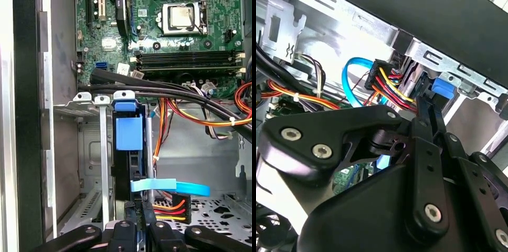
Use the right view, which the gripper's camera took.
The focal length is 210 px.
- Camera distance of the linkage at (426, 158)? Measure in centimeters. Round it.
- It's 9 cm away.
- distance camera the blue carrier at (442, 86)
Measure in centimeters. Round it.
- 15 cm from the camera.
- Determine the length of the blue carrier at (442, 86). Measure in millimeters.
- Roughly 18 mm at its longest.
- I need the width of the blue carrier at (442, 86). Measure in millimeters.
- About 10 mm across.
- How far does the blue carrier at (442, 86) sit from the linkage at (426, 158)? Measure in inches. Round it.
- They're about 3 in apart.
